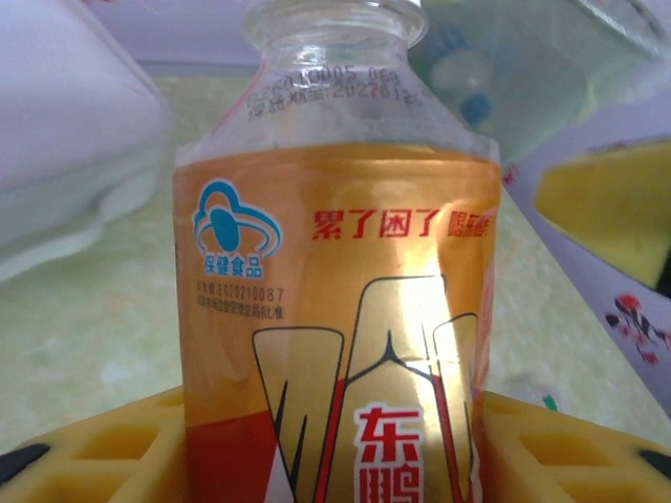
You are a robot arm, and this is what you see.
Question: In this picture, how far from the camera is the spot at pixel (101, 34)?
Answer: In camera coordinates, the spot at pixel (101, 34) has a depth of 34.0 centimeters.

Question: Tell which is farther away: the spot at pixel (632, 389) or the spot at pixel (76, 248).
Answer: As for the spot at pixel (632, 389) and the spot at pixel (76, 248), the farther away is the spot at pixel (632, 389).

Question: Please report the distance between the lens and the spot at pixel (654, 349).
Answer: From where the picture was taken, the spot at pixel (654, 349) is about 64.2 centimeters away.

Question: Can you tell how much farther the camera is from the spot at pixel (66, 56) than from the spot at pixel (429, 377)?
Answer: The spot at pixel (66, 56) is more remote from the camera than the spot at pixel (429, 377) by 26.0 centimeters.

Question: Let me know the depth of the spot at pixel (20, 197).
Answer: Seen from the camera, the spot at pixel (20, 197) lies at a depth of 25.3 centimeters.

